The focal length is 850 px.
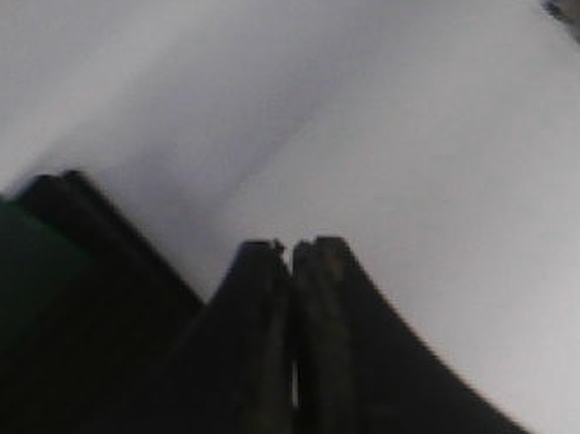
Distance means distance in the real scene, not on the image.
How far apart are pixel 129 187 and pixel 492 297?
0.560 ft

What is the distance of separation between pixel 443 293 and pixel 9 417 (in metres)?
0.184

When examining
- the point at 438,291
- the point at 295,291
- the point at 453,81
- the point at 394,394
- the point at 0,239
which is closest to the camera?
the point at 394,394

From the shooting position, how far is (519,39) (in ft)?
1.364

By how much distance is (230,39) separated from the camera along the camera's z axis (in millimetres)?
418

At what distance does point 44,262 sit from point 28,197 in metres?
0.040

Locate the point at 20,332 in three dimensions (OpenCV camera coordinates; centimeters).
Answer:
(-10.6, 4.4, 34.6)

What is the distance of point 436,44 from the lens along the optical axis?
41.6 cm

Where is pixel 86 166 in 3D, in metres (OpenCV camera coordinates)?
(-0.096, -0.024, 0.401)

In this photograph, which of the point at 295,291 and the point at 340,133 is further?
the point at 340,133

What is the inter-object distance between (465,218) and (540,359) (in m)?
0.067

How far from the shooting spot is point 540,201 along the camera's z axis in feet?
1.292

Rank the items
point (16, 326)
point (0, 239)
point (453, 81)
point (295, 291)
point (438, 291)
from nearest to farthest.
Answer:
point (295, 291) < point (0, 239) < point (16, 326) < point (438, 291) < point (453, 81)

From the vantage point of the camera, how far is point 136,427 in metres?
0.074

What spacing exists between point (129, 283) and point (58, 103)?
0.111m

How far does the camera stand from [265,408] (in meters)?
0.082

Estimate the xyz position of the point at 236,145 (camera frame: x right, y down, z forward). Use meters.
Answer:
(-0.026, -0.034, 0.404)

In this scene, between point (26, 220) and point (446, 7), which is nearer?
point (26, 220)

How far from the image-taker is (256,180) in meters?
0.399

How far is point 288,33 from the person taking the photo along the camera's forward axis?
41.9 cm

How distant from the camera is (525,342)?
1.237 feet

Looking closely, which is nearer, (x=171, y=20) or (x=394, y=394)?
(x=394, y=394)

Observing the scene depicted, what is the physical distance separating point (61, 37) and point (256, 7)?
0.323 feet
